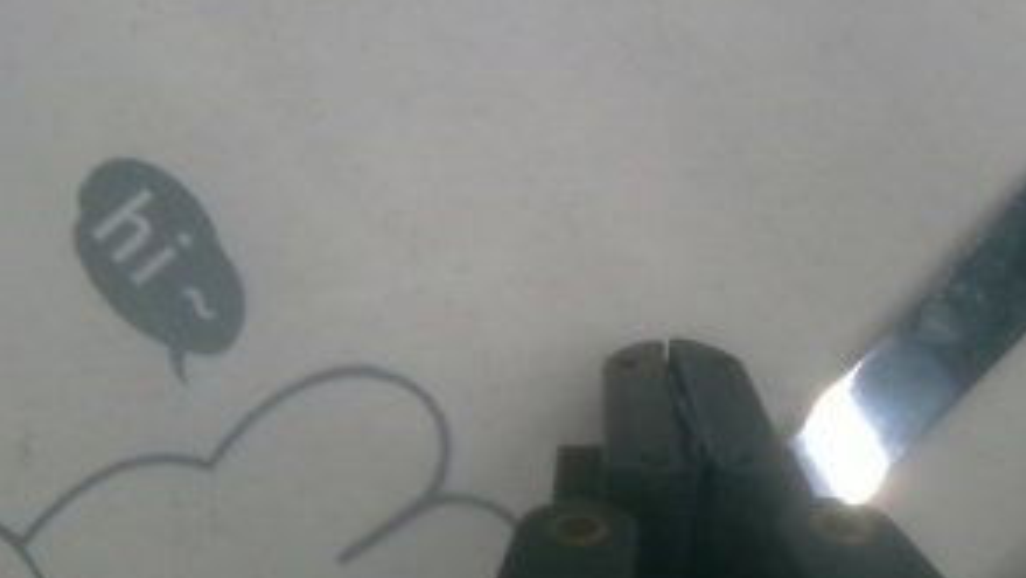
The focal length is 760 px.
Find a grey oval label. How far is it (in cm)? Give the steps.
Pixel: (152, 253)
Opposite edges: (91, 172), (227, 346)
Apparent span = √((227 - 91)² + (346 - 172)²) = 221 px
Real span ≈ 3.3 cm
Depth = focal length · real span / apparent span = 760 · 3.3 / 221 = 11.3 cm
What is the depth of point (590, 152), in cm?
11.8
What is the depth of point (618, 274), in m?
0.116
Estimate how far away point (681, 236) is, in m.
0.117
